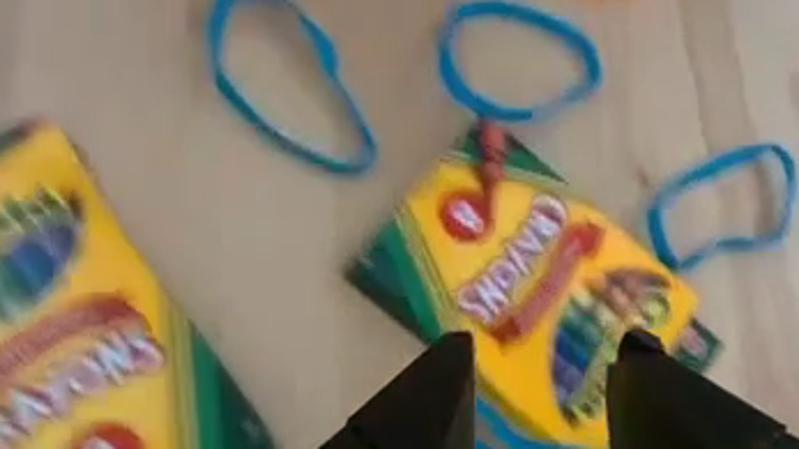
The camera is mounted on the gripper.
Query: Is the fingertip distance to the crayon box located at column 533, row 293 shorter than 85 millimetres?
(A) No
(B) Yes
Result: (A)
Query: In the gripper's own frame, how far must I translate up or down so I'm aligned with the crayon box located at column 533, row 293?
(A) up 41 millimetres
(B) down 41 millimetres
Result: (B)
